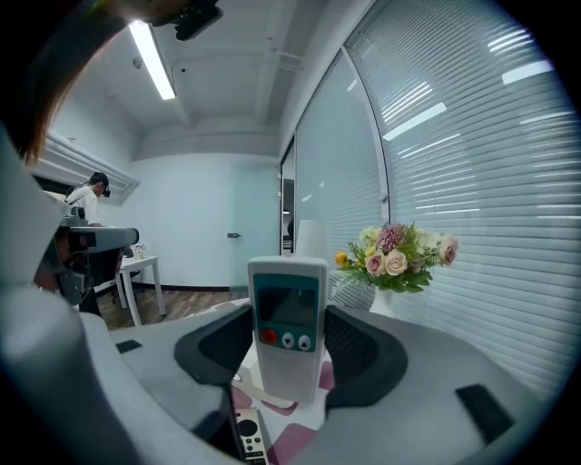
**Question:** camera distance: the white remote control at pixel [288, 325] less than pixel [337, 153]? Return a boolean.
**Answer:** true

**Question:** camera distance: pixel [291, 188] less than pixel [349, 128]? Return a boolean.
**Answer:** false

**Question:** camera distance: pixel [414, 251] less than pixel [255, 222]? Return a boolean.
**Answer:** true

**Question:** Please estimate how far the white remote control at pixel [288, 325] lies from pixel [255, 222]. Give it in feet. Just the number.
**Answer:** 7.7

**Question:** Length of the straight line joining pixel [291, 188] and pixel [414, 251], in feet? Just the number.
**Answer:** 8.0

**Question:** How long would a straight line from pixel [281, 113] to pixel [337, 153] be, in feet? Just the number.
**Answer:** 8.4

